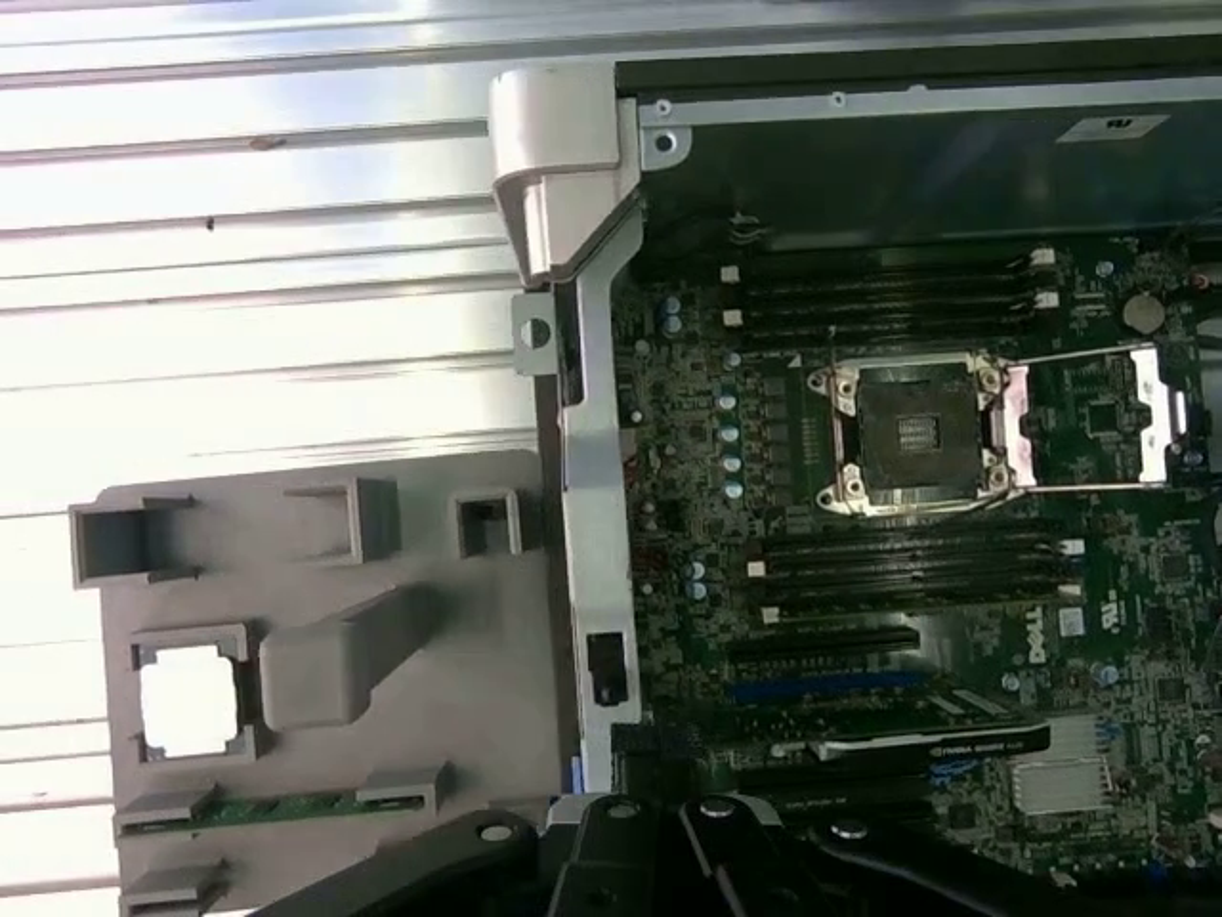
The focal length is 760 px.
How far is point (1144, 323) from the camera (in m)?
0.36
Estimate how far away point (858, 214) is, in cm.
32.2
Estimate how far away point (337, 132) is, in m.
0.38
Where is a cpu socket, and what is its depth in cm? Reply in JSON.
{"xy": [919, 444], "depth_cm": 35.9}
